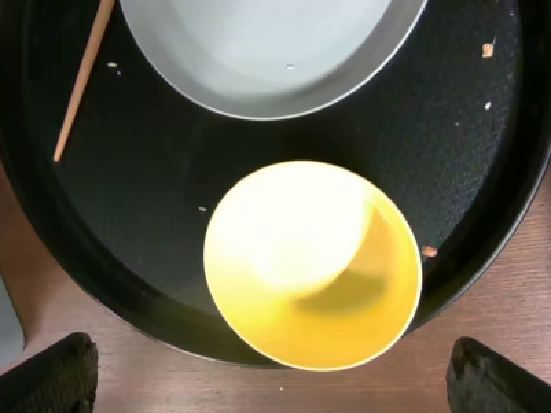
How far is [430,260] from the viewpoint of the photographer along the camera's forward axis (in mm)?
267

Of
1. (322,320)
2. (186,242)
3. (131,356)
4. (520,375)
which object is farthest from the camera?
(131,356)

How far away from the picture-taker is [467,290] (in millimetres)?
269

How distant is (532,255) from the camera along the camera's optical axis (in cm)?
25.3

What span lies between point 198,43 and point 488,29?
0.165m

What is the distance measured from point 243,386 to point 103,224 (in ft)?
0.531

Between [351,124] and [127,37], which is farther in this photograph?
[127,37]

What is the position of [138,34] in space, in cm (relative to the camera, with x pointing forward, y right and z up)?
(26.4, -8.3, 10.3)

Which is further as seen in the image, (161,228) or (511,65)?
(161,228)

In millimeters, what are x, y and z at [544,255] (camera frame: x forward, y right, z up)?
(251, 151, -28)

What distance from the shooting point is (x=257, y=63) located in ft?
0.880

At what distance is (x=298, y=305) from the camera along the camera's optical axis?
294 mm

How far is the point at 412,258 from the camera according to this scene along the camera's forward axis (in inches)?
9.43

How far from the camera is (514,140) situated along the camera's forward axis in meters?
0.237

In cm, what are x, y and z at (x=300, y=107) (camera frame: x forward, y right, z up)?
(26.4, 1.5, 5.9)

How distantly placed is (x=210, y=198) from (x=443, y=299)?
0.518ft

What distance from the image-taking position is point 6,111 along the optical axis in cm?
32.3

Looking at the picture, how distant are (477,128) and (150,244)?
231 mm

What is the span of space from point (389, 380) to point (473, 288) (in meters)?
0.085

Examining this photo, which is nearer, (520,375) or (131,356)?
(520,375)

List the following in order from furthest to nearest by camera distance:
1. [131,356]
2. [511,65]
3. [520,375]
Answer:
[131,356], [511,65], [520,375]

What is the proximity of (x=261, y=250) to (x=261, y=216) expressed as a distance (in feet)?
0.086

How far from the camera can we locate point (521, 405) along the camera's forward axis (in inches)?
2.71
